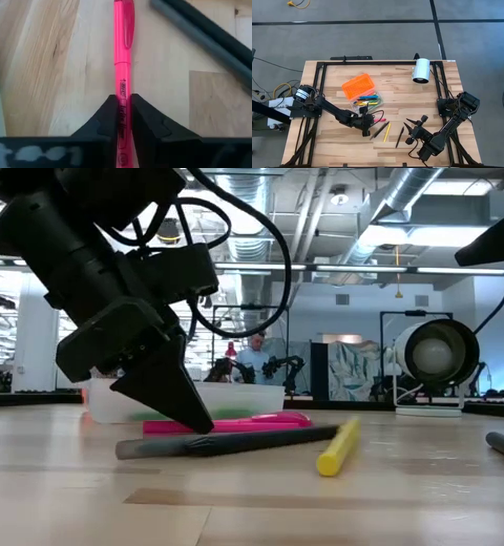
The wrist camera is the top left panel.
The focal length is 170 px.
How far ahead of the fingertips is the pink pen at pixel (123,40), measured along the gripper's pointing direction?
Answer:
Approx. 1.1 cm.
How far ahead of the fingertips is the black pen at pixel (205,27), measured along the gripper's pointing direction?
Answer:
Approx. 1.2 cm.
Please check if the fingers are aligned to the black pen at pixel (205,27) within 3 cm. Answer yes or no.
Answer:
no
